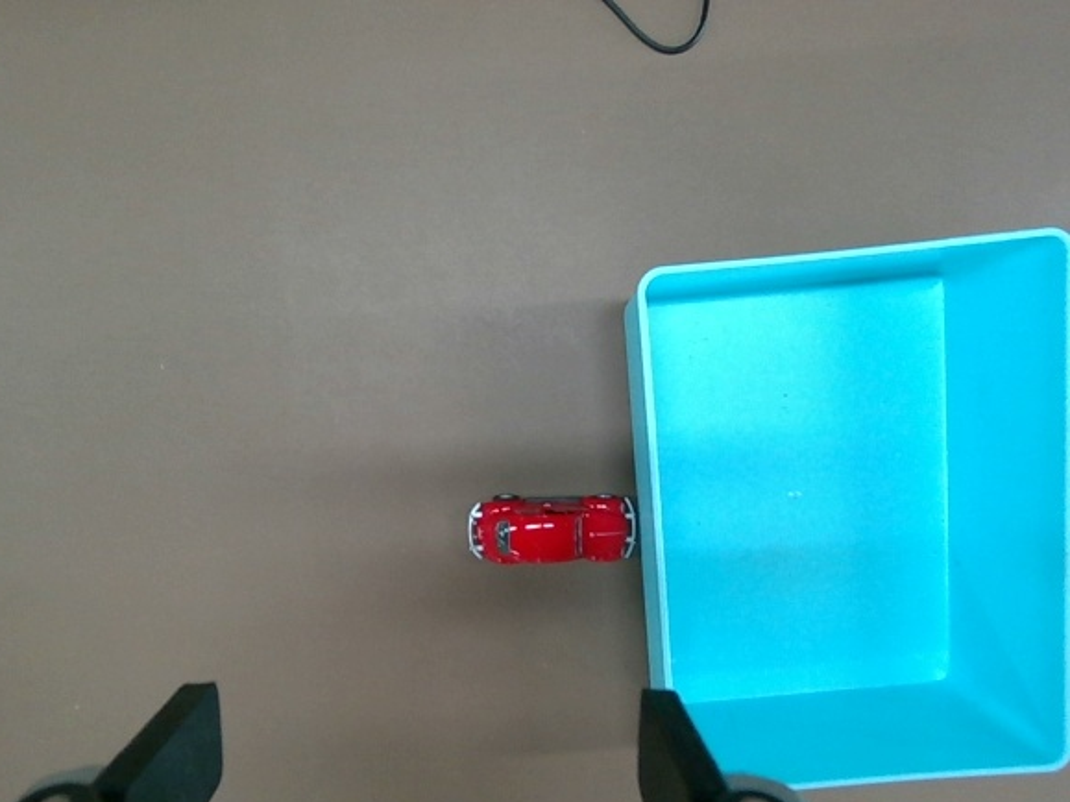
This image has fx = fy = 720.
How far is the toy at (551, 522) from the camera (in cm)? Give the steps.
True span ≈ 4.4 cm
Edges: (551, 498), (551, 562)
Span in the image = 562 - 498 = 64 px
Depth = focal length × true span / span in the image = 720 × 4.4 / 64 = 49.5 cm
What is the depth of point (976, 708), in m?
0.484
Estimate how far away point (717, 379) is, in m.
0.502
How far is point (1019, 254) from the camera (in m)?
0.414
